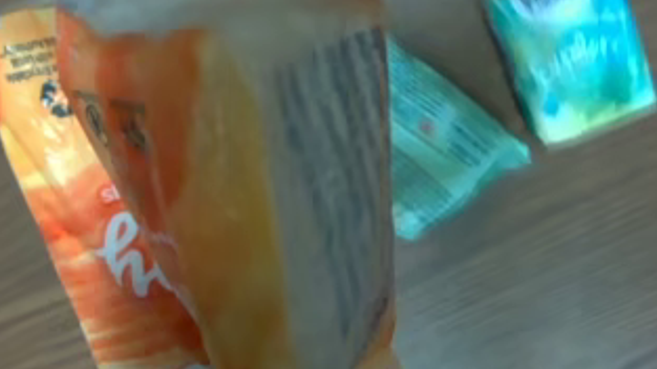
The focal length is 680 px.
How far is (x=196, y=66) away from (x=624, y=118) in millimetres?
311

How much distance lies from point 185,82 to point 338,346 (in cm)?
4.0

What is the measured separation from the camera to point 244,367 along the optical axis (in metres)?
0.070

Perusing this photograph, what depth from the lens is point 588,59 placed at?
294 mm

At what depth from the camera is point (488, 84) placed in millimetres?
329

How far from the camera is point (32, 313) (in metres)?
0.372

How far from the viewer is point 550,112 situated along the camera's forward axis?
30.3cm

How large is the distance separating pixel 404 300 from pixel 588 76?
5.63 inches

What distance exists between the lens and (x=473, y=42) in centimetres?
32.6

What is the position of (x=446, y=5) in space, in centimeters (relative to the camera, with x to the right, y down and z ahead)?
(5.5, -8.5, 32.3)

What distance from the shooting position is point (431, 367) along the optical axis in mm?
363

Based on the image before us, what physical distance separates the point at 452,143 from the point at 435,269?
2.91 inches

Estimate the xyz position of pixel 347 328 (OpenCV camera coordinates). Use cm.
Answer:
(0.2, 1.8, 8.5)

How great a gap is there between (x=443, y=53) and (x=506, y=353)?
0.158m

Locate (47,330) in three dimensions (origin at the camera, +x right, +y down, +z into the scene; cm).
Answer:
(-15.6, 8.1, 37.4)

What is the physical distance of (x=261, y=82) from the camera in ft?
0.201

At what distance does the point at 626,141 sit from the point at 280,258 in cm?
30.3

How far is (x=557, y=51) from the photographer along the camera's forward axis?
0.965 ft
